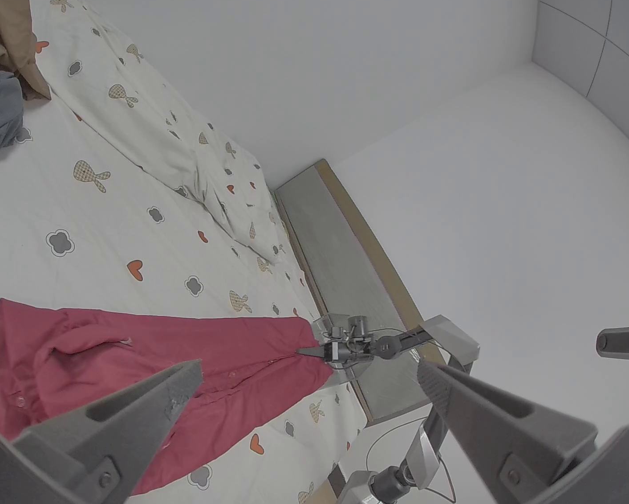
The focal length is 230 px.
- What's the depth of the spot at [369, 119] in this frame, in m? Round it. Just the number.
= 1.34
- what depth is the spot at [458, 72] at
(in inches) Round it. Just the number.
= 47
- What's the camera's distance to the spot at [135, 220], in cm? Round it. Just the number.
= 40
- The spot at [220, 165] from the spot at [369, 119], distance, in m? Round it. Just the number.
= 1.01
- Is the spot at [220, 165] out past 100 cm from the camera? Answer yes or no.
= No.
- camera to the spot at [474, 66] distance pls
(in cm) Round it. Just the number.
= 118
